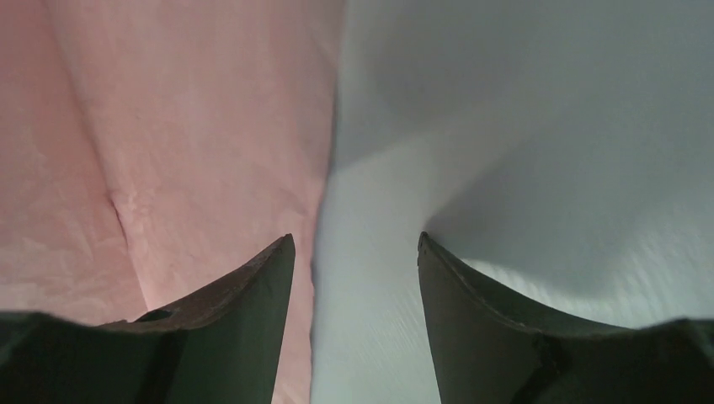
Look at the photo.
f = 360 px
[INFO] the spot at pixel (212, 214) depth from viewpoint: 0.260 m
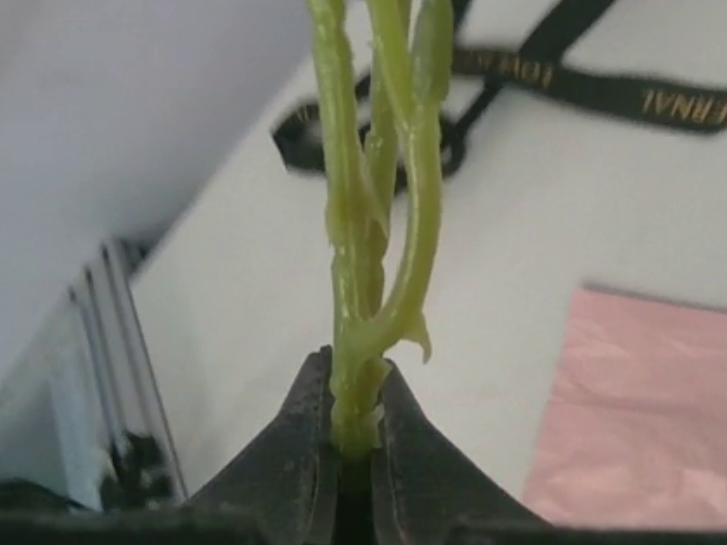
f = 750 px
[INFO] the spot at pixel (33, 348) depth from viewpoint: 0.731 m
